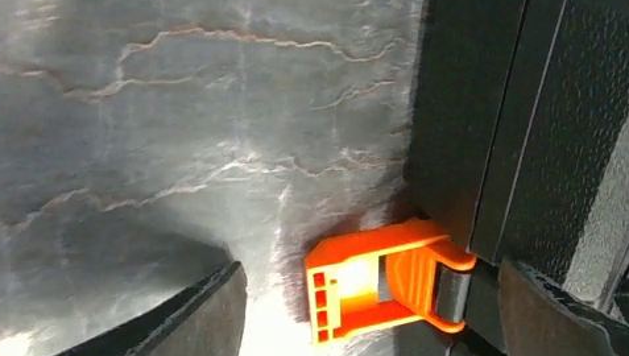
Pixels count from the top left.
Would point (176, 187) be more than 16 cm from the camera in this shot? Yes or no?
no
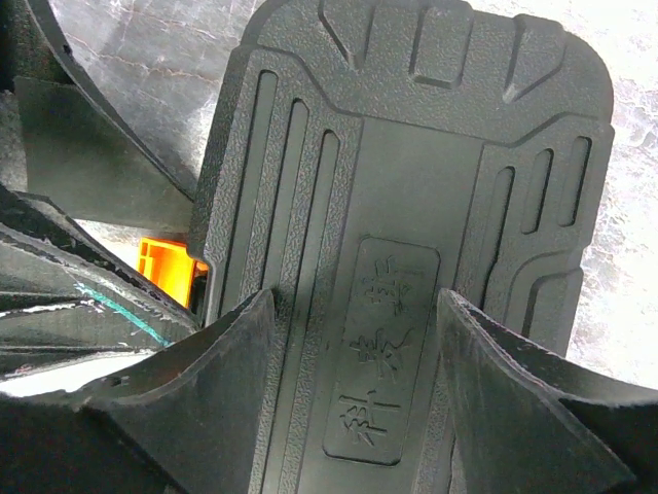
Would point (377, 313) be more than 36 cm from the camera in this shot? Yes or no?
no
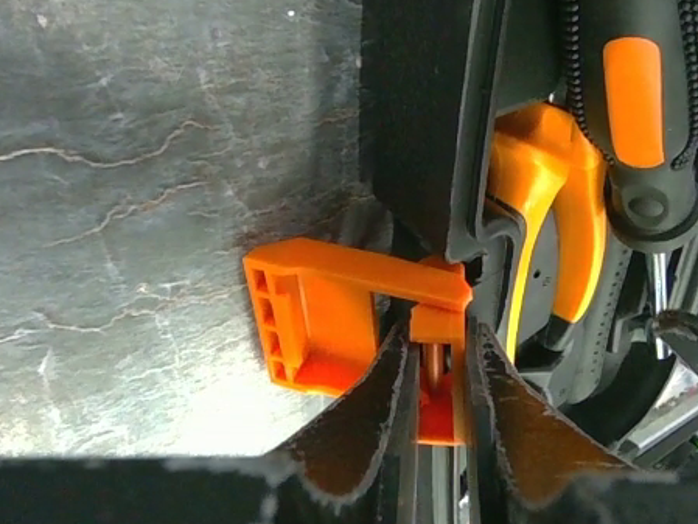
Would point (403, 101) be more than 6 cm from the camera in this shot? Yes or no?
yes
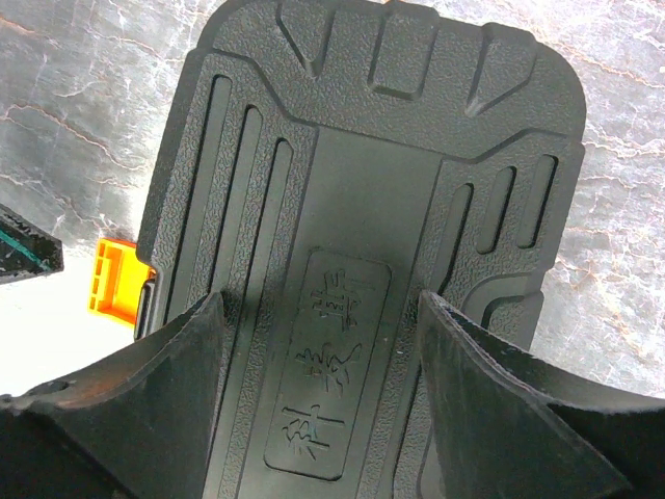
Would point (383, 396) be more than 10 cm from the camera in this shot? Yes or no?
yes
